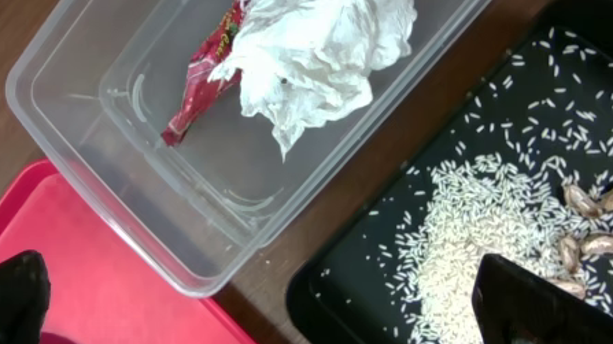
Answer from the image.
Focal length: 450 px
[request] Is the gripper pointing at the red wrapper seen at (205, 91) tightly enough, meaning within 40 mm?
a: Yes
b: No
[reply] b
[request] How much should the end effector move right or left, up or down, and forward or back to get to the black tray seen at (344, 315)?
a: right by 59 mm / up by 190 mm / forward by 153 mm
b: left by 59 mm / down by 190 mm / forward by 153 mm
c: right by 59 mm / down by 190 mm / forward by 153 mm
d: left by 59 mm / up by 190 mm / forward by 153 mm
[reply] c
[request] How far ahead along the tool axis is the white tissue seen at (327, 23) from the TCP?
a: 312 mm
b: 218 mm
[reply] b
